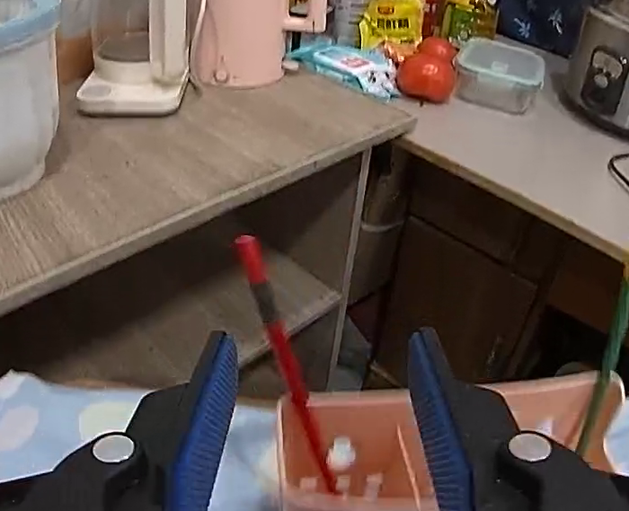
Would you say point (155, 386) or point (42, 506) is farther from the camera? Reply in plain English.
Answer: From the camera's viewpoint, the farther of point (155, 386) and point (42, 506) is point (155, 386).
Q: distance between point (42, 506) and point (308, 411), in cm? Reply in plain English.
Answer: As the crow flies, point (42, 506) to point (308, 411) is 18.8 cm.
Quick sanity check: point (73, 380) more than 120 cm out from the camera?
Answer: nope
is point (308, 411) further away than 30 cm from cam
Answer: nope
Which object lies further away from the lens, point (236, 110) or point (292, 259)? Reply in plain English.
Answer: Depth comparison of point (236, 110) and point (292, 259): the farther is point (292, 259).
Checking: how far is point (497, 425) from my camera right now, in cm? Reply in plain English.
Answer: Along the camera's viewing axis, point (497, 425) is 8.8 cm out.
